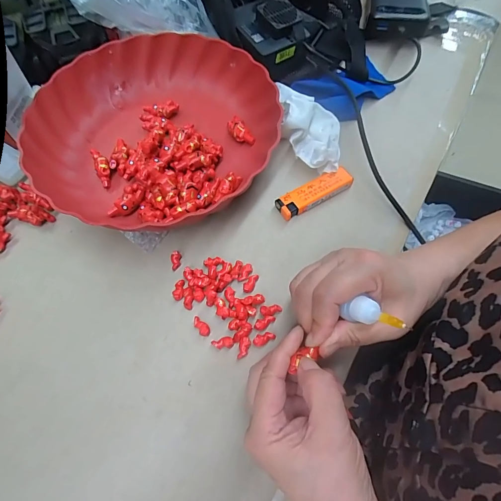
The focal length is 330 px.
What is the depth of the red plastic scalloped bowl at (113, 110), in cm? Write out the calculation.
Opposite edges: (19, 131), (281, 131)
Actual span: about 27.3 cm
Apparent span = 281 - 19 = 262 px
Distance = focal length * actual span / apparent span = 330 * 27.3 / 262 = 34.4 cm
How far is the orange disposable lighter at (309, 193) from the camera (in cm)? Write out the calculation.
Opposite edges: (278, 211), (349, 174)
Actual span: about 8.0 cm
Apparent span = sqrt((349 - 278)^2 + (211 - 174)^2) = 80 px
Distance = focal length * actual span / apparent span = 330 * 8.0 / 80 = 33.0 cm
